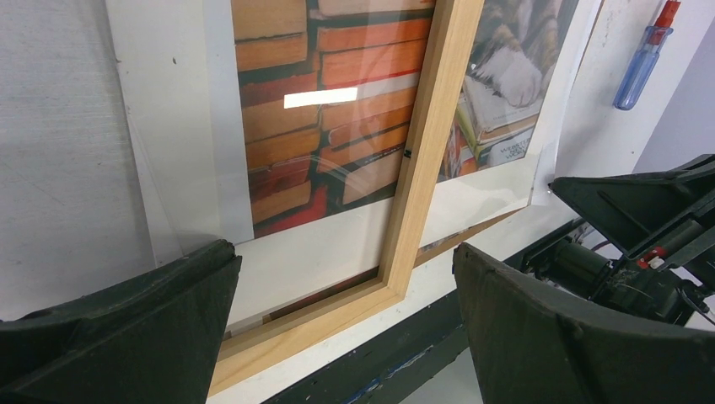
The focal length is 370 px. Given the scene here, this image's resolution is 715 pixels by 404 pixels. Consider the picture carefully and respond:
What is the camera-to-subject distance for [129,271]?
13.4 cm

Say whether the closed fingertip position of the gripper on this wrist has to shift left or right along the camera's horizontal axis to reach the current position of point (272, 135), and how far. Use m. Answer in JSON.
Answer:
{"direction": "left", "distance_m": 0.028}

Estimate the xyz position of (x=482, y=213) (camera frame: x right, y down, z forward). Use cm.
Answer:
(10.4, 0.6, 29.8)

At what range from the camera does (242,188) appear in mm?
148

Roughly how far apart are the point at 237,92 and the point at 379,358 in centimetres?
25.3

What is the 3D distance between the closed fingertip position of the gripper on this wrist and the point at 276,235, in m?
0.039

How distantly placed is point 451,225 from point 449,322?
0.478ft

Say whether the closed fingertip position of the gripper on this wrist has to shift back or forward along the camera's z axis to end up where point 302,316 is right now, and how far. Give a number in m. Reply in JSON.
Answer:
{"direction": "forward", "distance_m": 0.046}

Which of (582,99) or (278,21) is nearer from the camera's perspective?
(278,21)

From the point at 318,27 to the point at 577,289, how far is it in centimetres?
46.8

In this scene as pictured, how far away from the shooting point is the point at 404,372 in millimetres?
353

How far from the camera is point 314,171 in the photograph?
16.8cm

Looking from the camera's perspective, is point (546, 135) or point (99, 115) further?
point (546, 135)

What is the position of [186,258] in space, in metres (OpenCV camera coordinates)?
(-0.054, 0.017, 0.116)

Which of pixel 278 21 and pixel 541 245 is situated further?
pixel 541 245

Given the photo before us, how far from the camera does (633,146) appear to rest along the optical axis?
539 millimetres

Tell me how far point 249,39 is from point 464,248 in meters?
0.107

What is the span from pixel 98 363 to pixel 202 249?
59 mm

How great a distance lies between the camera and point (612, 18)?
0.976 feet

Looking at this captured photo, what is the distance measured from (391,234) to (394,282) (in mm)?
33

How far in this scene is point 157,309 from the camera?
9.0 centimetres

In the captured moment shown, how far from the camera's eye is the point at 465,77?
207mm

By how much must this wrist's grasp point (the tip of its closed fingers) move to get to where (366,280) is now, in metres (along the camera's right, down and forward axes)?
(0.012, 0.030, 0.080)

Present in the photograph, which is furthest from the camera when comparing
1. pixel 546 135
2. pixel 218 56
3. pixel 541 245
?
pixel 541 245

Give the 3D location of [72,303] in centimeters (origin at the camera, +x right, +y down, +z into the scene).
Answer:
(-6.6, 2.3, 8.4)

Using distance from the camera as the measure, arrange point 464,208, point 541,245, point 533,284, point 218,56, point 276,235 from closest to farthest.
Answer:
point 533,284, point 218,56, point 276,235, point 464,208, point 541,245

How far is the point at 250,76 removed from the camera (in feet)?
0.425
